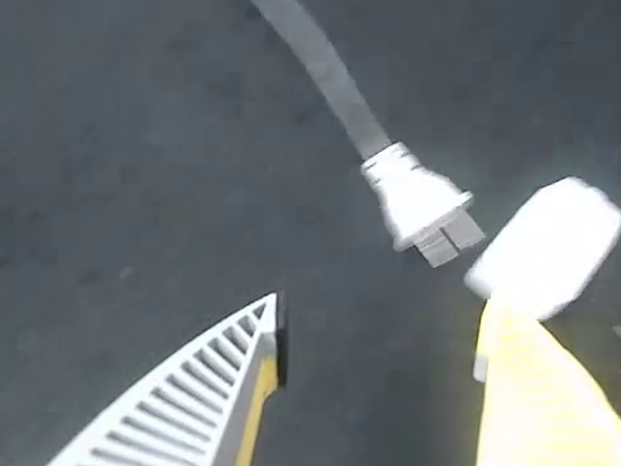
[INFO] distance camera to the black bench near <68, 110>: 9.5 in
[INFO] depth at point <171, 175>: 9.1 in
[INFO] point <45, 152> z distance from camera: 9.1 in
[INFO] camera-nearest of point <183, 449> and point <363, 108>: point <183, 449>
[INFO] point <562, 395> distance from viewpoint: 3.7 in
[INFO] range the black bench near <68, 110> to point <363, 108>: 4.8 in
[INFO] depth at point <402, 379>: 8.1 in
